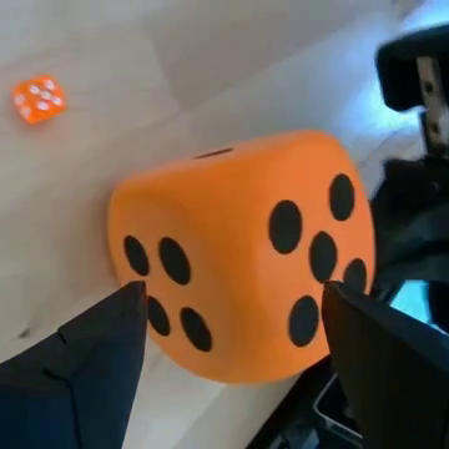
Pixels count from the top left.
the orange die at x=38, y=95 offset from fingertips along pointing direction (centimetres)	6.9
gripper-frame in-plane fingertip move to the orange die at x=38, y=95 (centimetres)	7.1 to the left; 5.1 up
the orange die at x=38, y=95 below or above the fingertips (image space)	above
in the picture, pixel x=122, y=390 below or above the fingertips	below
